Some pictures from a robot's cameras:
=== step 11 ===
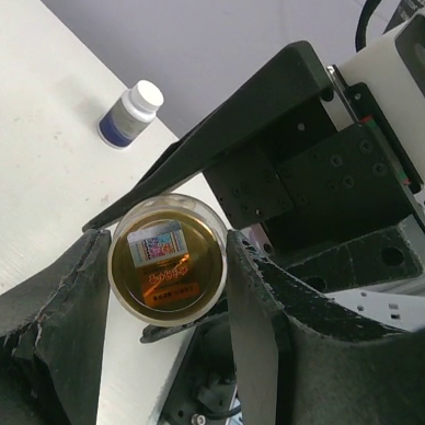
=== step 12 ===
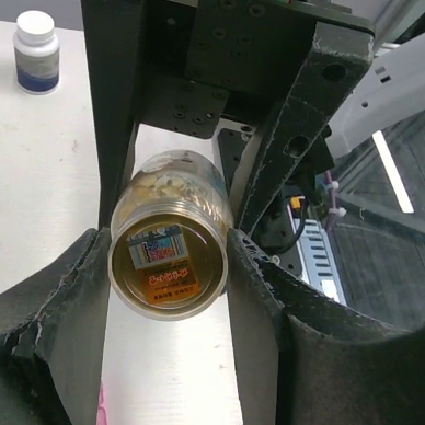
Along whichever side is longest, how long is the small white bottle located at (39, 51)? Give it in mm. 93
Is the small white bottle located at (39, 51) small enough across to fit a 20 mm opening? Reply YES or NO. NO
